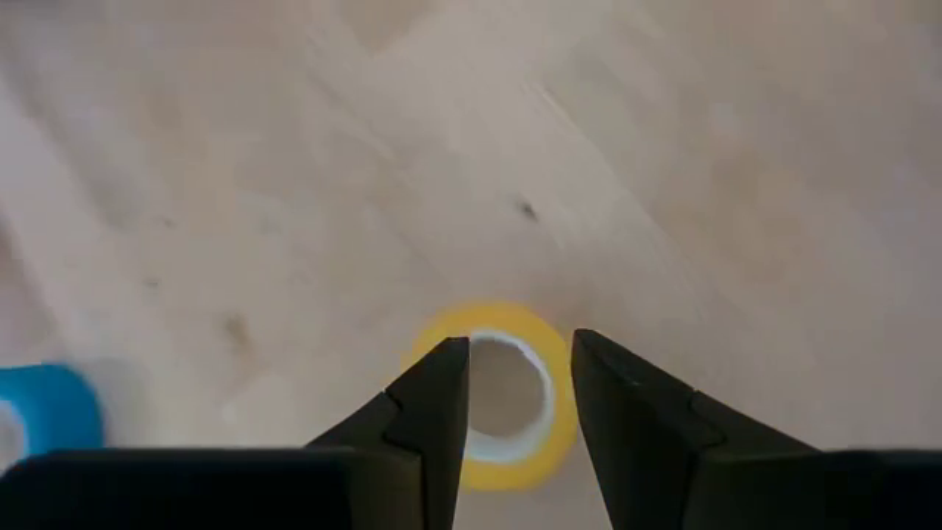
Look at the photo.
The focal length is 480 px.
Operator: Suppose a gust pushed the blue tape roll at x=47, y=395 leftward in the camera's view. Would that bring it nearer to the yellow tape roll at x=511, y=463 side to side?
Robot: no
Operator: Drag the blue tape roll at x=47, y=395 horizontally toward the nearest side edge of the frame. Which of its sides is at the back, left or right?
Robot: right
